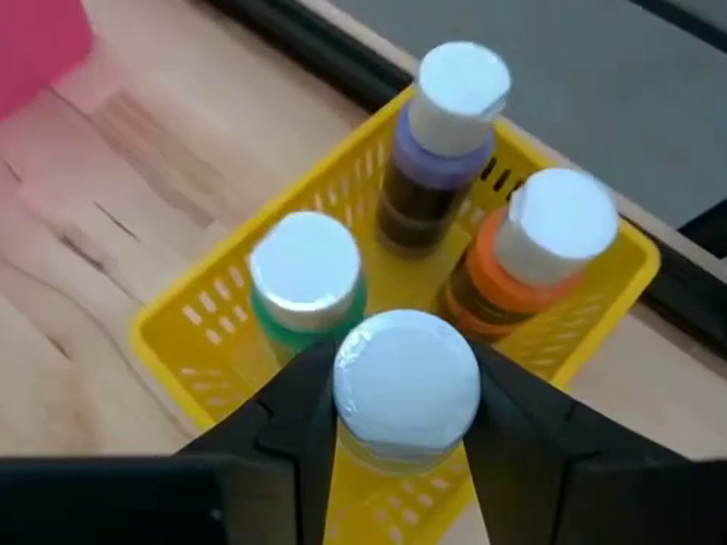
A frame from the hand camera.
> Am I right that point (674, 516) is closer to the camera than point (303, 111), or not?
yes
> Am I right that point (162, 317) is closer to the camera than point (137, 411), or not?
yes
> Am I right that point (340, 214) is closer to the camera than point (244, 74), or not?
yes
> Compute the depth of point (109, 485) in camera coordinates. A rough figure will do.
4 cm
